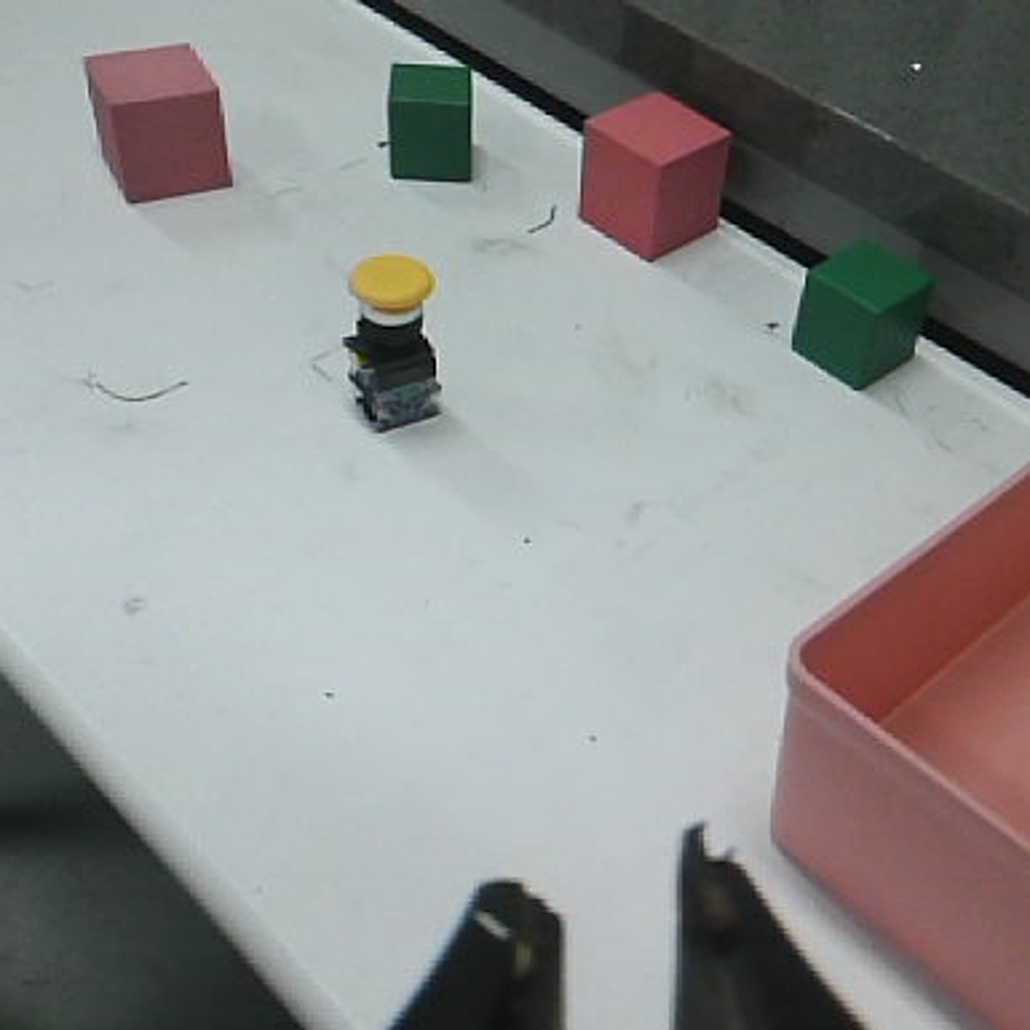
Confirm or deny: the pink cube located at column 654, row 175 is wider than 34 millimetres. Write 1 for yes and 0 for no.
1

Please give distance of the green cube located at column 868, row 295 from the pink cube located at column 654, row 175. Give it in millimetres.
140 millimetres

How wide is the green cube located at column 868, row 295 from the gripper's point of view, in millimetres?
64 millimetres

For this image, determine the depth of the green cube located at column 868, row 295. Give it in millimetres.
659 millimetres

